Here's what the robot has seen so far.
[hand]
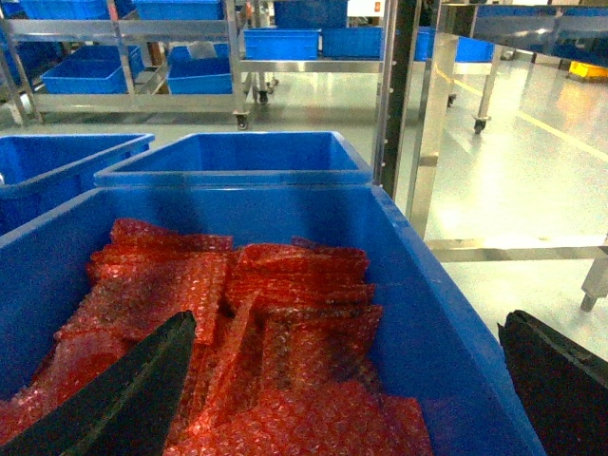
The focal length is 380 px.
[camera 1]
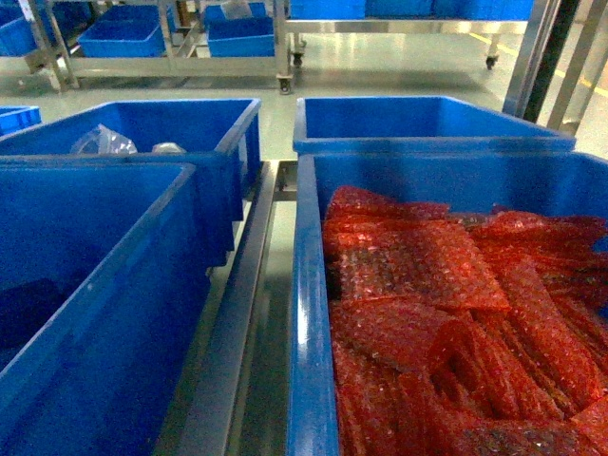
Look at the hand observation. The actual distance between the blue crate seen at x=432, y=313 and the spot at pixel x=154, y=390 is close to 18.8 cm.
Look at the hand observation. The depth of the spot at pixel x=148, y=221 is 46.4 cm.
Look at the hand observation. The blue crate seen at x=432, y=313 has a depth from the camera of 23.3 cm.
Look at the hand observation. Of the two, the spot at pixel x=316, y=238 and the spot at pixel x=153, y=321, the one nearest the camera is the spot at pixel x=153, y=321.
